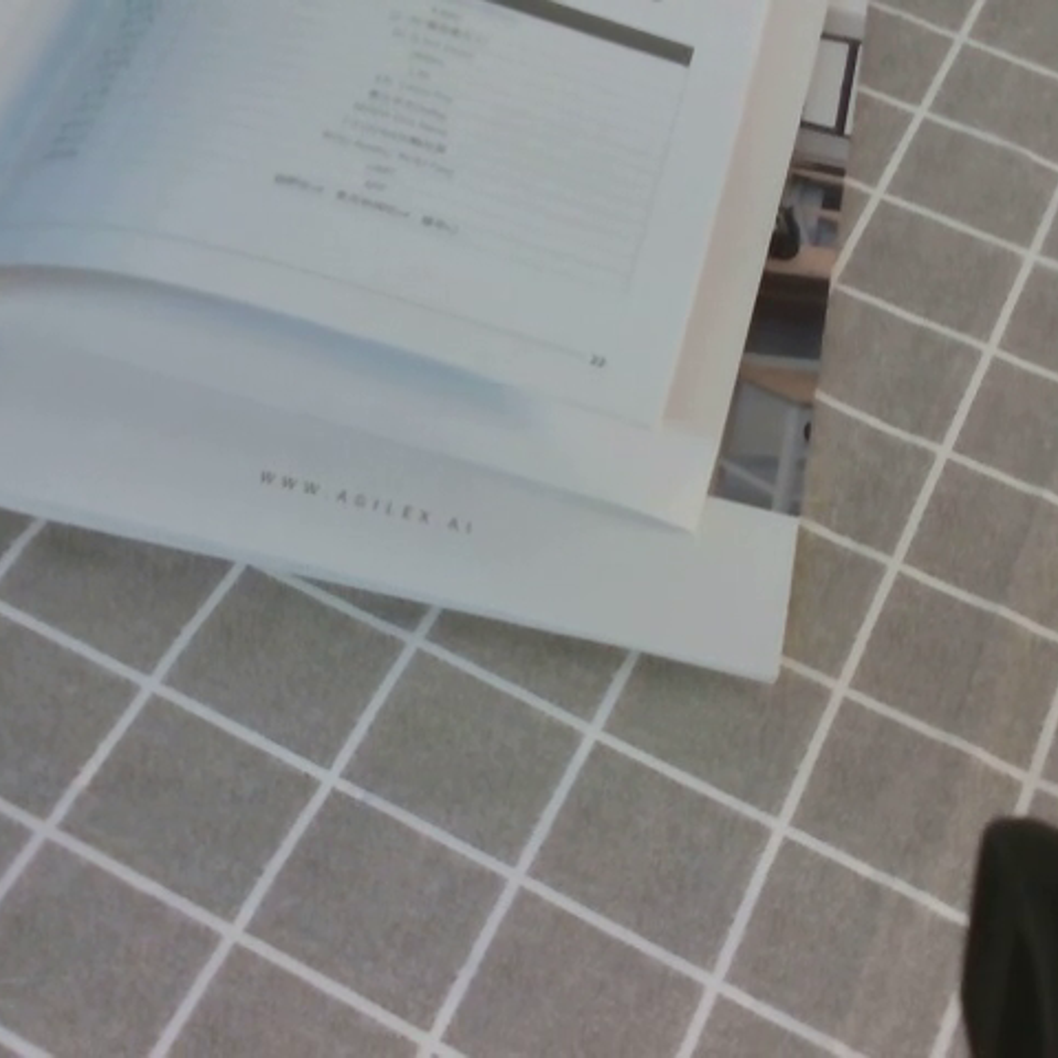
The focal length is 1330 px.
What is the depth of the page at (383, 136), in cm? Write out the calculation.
Physical span ≈ 16.5 cm
Endpoints: (87, 68), (714, 213)
Apparent span = √((714 − 87)² + (213 − 68)²) = 644 px
Distance from the camera = focal length × physical span ÷ apparent span = 1330 × 16.5 ÷ 644 = 34.1 cm
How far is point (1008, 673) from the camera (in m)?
0.34
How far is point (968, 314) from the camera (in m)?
0.39
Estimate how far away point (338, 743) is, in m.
0.32
